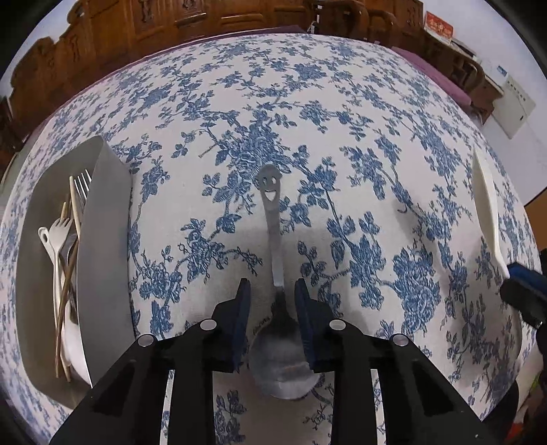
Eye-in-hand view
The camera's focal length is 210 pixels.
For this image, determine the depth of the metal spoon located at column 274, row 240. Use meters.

0.142 m

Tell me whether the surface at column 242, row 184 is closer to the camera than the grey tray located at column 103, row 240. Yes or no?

No

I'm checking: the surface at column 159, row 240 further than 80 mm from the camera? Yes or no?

Yes

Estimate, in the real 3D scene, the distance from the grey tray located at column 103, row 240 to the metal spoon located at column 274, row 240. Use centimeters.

12.0 cm

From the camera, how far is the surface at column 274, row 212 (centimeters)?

15.0 cm

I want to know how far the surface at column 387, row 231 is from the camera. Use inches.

5.7 in

